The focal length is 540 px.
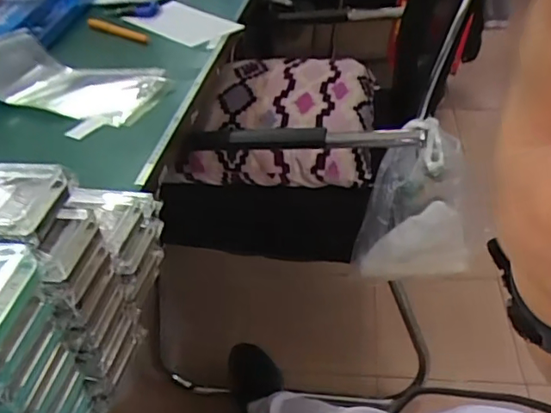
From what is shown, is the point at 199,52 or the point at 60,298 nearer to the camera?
the point at 60,298

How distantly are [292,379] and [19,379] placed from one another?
2.844ft

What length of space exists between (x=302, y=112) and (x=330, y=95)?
0.057 meters

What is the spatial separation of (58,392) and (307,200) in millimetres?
538

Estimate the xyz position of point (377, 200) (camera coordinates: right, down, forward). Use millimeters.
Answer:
(142, -9, 748)

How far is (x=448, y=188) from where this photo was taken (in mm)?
705

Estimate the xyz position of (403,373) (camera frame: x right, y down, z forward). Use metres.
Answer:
(0.271, 0.354, 1.138)

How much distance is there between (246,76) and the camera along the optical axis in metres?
0.891

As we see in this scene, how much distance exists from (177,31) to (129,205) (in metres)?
0.593

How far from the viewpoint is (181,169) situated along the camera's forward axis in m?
0.804

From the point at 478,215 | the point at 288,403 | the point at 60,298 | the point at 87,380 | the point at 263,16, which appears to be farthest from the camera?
the point at 263,16

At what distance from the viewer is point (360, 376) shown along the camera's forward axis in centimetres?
110.2

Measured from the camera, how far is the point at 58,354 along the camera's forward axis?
31.3cm

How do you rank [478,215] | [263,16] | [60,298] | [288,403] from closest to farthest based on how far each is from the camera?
[60,298], [478,215], [288,403], [263,16]

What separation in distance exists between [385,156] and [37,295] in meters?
0.512

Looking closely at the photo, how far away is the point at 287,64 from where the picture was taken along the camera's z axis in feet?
2.906

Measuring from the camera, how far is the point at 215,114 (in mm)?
837

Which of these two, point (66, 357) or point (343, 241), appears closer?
point (66, 357)

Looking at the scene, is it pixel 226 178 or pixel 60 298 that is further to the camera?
pixel 226 178

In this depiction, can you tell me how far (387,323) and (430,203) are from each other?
486 millimetres

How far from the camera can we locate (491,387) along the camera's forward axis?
105.9cm

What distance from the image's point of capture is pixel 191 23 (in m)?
0.894

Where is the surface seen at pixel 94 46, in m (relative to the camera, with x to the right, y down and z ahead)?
(-0.308, -0.272, 0.944)
